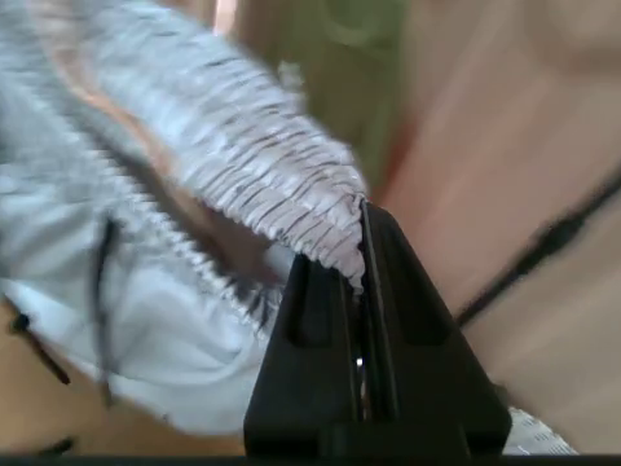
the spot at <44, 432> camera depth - 82.4 centimetres
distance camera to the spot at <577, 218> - 43.1 centimetres
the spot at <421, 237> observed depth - 82.7 centimetres
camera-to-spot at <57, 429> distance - 83.2 centimetres
